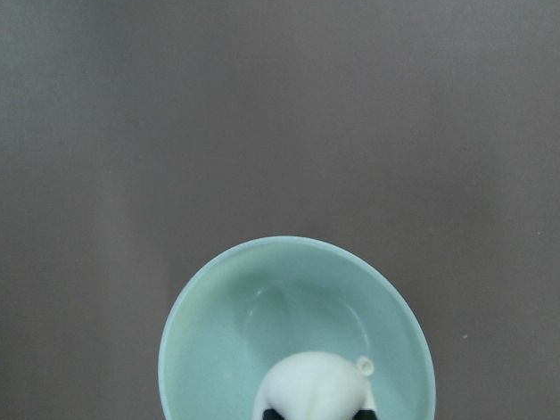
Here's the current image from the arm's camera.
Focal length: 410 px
Who's farther from the camera here, point (545, 153) or point (51, 69)?
Answer: point (51, 69)
Who's farther from the camera here, point (520, 138) or point (120, 70)?
Answer: point (120, 70)
Who's farther from the camera here, point (474, 32) or point (103, 222)?
Answer: point (103, 222)
Give me the range from the camera to point (224, 149). Measure in centimeters.
Answer: 27.1
